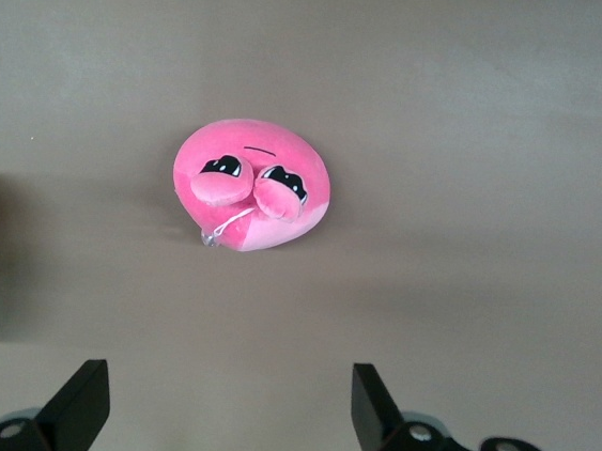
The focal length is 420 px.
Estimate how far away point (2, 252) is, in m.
0.593
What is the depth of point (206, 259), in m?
0.594
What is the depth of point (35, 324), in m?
0.618
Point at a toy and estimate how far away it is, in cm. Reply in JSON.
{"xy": [251, 181], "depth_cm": 39.7}
